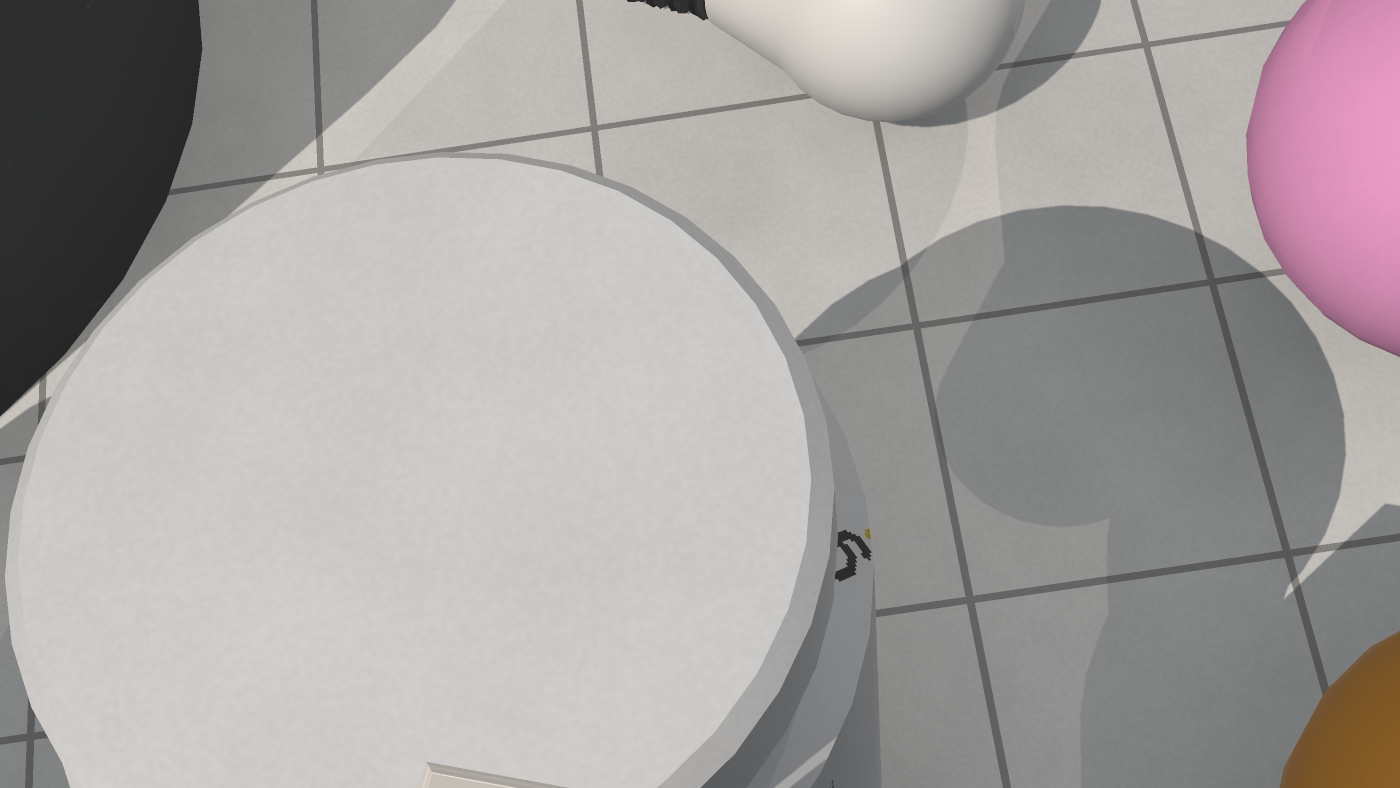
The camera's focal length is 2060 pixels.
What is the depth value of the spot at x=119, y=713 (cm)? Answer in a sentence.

In this image, the depth of the spot at x=119, y=713 is roughly 17.9cm.

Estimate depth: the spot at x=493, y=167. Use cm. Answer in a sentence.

In camera coordinates, the spot at x=493, y=167 has a depth of 20.3cm.

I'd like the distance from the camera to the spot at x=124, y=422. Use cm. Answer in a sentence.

The distance from the camera to the spot at x=124, y=422 is 19.3cm.

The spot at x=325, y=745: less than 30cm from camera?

Yes

